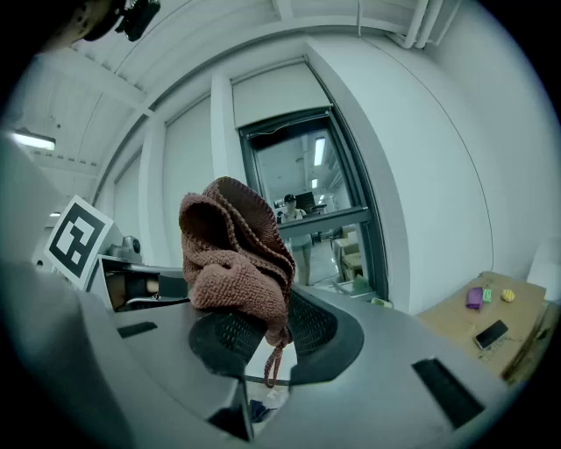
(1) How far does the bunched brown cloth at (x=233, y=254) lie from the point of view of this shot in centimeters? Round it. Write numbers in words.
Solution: Eight centimetres.
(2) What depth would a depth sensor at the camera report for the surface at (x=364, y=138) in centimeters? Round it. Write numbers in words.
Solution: Sixty centimetres.
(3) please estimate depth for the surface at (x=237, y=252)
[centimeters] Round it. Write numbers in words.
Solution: Eight centimetres.
